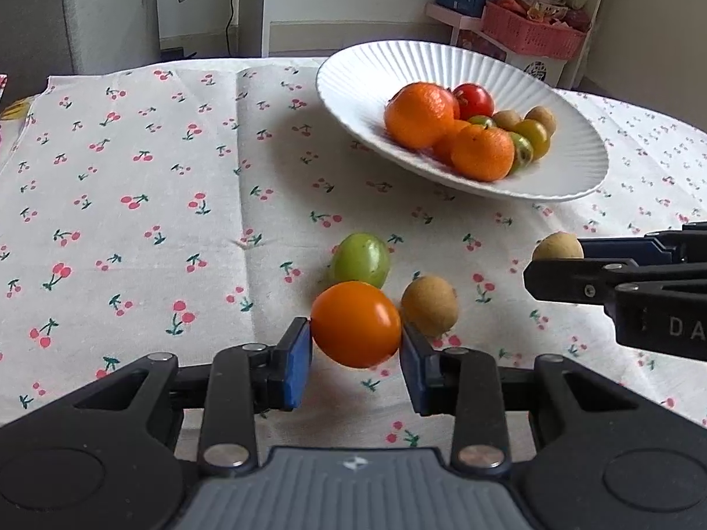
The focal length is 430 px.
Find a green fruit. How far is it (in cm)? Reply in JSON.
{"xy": [360, 259], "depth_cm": 19.4}
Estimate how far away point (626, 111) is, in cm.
44.8
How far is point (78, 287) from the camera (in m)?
0.184
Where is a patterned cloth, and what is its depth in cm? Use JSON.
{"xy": [176, 209], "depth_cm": 23.2}
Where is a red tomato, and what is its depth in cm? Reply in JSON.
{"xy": [476, 101], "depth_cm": 29.6}
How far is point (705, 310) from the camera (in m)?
0.085
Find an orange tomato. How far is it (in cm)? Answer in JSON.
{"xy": [353, 321], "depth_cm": 14.0}
